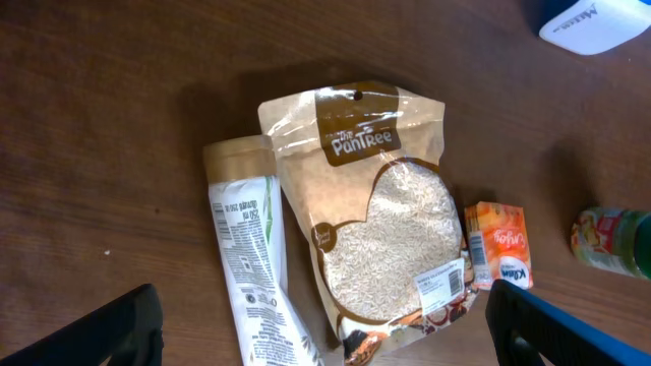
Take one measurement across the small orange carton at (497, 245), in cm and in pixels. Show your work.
Physical span: about 5.2 cm
Edge pixels: (470, 250), (527, 241)
Span in the image = sqrt((527 - 470)^2 + (250 - 241)^2) = 58 px
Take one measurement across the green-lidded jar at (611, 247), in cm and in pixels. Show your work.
Physical span: about 6.2 cm
Edge pixels: (609, 270), (615, 209)
Span in the image = sqrt((615 - 609)^2 + (270 - 209)^2) = 61 px
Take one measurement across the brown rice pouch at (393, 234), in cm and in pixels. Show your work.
Physical span: about 22.5 cm
Edge pixels: (342, 85), (428, 333)
Span in the image = sqrt((428 - 342)^2 + (333 - 85)^2) = 262 px
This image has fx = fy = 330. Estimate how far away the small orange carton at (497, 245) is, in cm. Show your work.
Depth = focal length * physical span / span in the image = 330 * 5.2 / 58 = 29.6 cm
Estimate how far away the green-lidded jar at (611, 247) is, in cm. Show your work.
Depth = focal length * physical span / span in the image = 330 * 6.2 / 61 = 33.5 cm
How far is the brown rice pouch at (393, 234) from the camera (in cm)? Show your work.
Depth = focal length * physical span / span in the image = 330 * 22.5 / 262 = 28.3 cm
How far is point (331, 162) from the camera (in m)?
0.266
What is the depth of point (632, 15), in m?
0.311
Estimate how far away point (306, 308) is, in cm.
27.5
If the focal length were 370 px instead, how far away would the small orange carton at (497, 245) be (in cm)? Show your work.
Depth = focal length * physical span / span in the image = 370 * 5.2 / 58 = 33.2 cm
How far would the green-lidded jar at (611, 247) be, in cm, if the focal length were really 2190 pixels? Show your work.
Depth = focal length * physical span / span in the image = 2190 * 6.2 / 61 = 222.6 cm
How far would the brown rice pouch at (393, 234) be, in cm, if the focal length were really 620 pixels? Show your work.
Depth = focal length * physical span / span in the image = 620 * 22.5 / 262 = 53.2 cm
